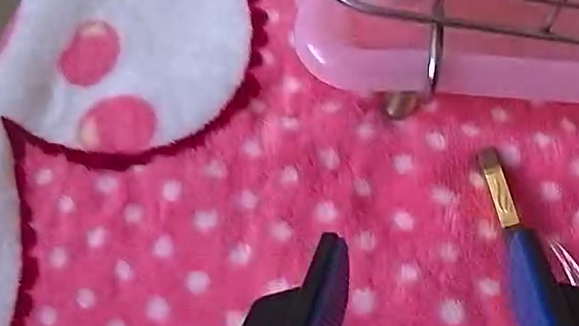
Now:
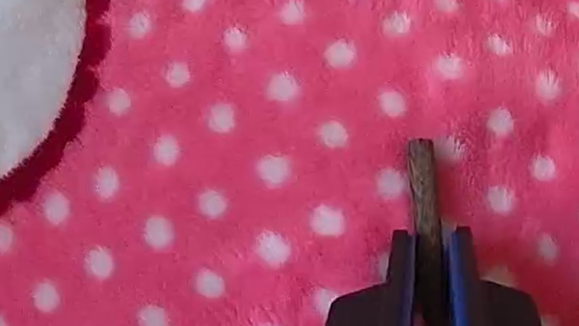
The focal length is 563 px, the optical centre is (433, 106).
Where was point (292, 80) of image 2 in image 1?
[163, 303]
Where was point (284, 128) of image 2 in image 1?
out of view
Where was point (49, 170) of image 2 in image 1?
out of view
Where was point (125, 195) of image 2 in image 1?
out of view
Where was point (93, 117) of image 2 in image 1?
out of view
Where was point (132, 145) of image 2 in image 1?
out of view
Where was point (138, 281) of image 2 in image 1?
out of view
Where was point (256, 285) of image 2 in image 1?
out of view
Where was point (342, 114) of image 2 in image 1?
out of view
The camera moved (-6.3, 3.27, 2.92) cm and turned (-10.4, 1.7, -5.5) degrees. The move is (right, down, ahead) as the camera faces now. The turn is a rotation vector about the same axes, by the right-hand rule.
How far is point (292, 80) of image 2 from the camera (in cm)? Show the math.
In image 1: (163, 303)
Lens distortion: too large to triangulate
Depth ≈ 13.9 cm
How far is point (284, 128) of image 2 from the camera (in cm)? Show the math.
In image 1: out of view, so can't triangulate
Depth ≈ 13.4 cm
